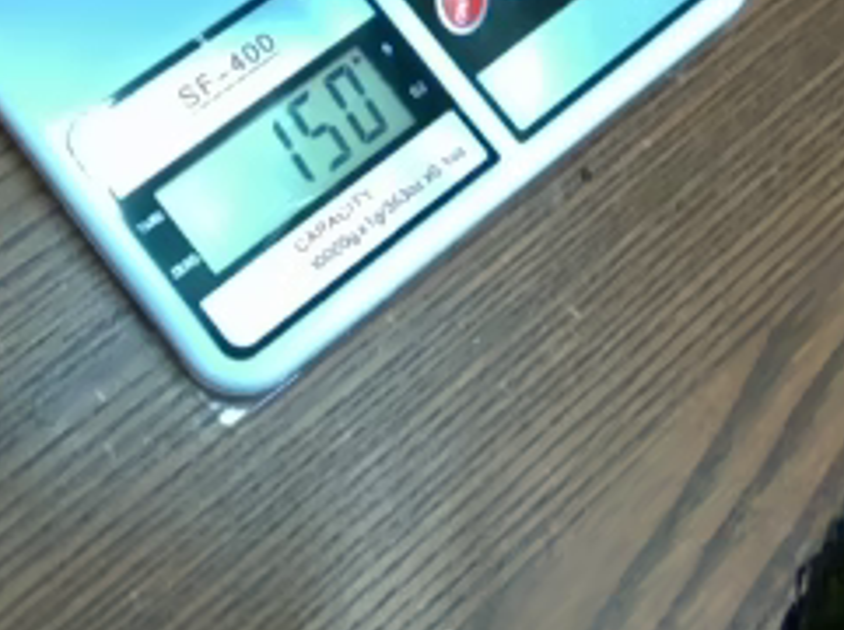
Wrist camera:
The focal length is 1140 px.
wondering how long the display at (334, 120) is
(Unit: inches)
2.0 in.
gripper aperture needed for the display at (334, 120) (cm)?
2.1 cm.
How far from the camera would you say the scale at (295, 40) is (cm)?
22.9 cm.
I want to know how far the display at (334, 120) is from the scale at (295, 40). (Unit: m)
0.018 m.
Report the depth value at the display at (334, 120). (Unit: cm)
22.6 cm.
